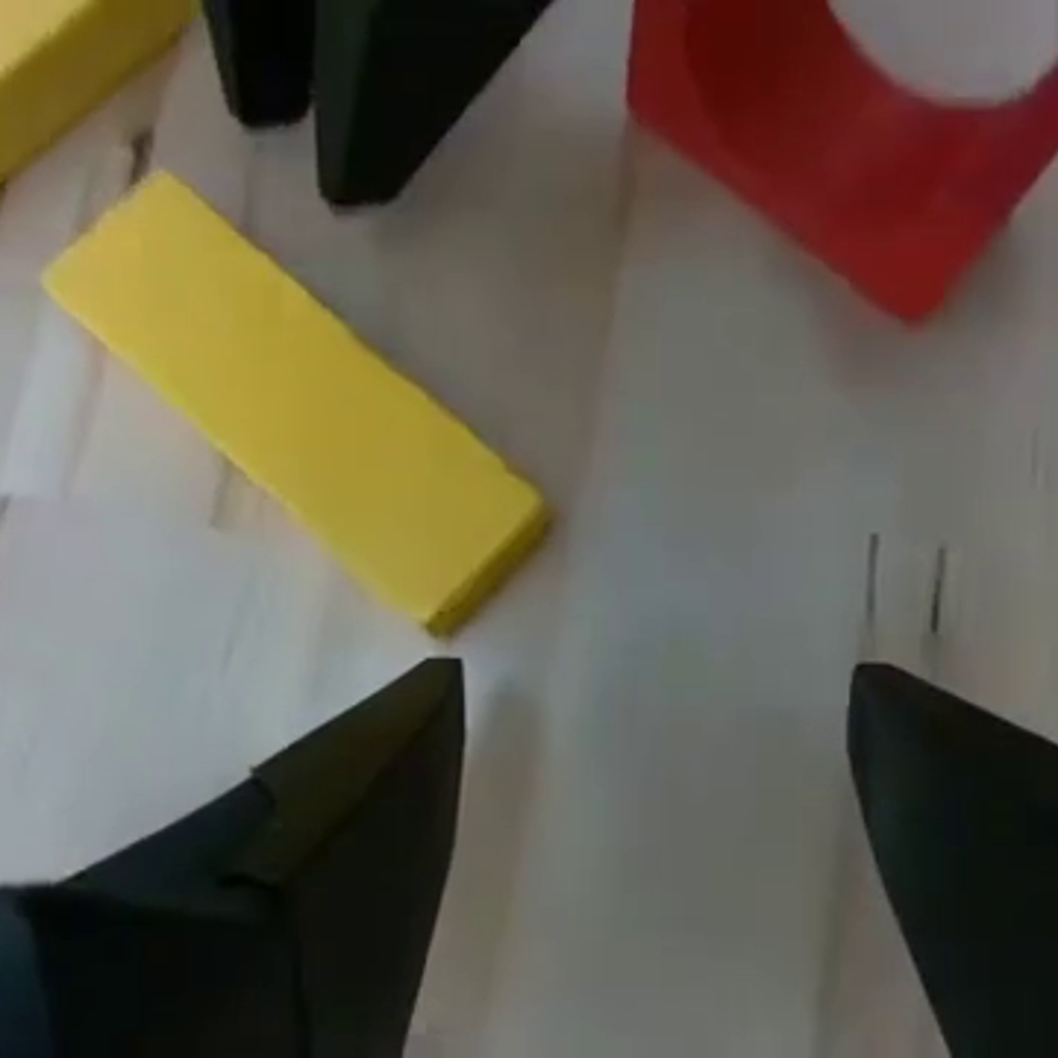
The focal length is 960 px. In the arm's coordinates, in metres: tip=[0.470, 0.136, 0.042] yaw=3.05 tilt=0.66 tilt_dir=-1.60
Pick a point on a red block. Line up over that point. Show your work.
Red block: at (862, 133)
Spot straight below the gripper: (658, 731)
Gap right in the image: about 0.033 m
Gap up in the image: about 0.087 m
Image right, in the arm's axes = (cos(yaw), sin(yaw)) = (cos(3.05), sin(3.05)) = (-0.996, 0.091)
Image up, in the arm's axes = (-sin(yaw), cos(yaw)) = (-0.091, -0.996)
Move = gap right * image right + gap up * image up = 0.033 * (-0.996, 0.091) + 0.087 * (-0.091, -0.996) = (-0.041, -0.084) m
Target = tip + move = (0.470, 0.136) + (-0.041, -0.084) = (0.429, 0.052) m
Distance to move = sqrt((-0.041)^2 + (-0.084)^2) = 0.093 m
Already lined up (within 0.02 m)? 0.093 >= 0.02, so no
